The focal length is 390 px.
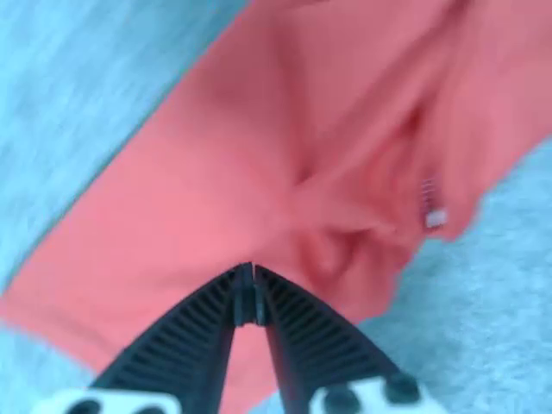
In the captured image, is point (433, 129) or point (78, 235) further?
point (78, 235)

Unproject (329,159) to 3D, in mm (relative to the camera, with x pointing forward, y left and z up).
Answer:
(194, -28, 24)

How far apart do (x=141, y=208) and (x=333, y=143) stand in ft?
0.344

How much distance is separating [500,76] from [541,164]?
0.159 feet

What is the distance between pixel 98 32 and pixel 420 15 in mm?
147

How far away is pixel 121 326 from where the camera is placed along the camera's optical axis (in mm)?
226

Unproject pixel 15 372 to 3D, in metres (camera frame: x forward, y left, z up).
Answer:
(0.239, 0.160, -0.101)

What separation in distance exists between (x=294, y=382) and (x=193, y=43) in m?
0.156

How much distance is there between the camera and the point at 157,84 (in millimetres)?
187

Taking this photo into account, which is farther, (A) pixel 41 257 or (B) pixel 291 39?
(A) pixel 41 257

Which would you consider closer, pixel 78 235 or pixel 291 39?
pixel 291 39

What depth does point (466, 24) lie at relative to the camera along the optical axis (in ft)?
0.572

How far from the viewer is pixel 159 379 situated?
0.270ft

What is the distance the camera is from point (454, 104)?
18.5cm

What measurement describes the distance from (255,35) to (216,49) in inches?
0.75

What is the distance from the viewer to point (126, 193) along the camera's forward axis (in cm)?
20.3

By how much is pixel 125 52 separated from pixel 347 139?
11.3 centimetres

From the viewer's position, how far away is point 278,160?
19.5 cm

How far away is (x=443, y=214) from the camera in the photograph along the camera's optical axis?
200 millimetres

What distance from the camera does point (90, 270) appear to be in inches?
8.52

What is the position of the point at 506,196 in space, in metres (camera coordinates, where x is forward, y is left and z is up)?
(0.196, -0.116, 0.006)
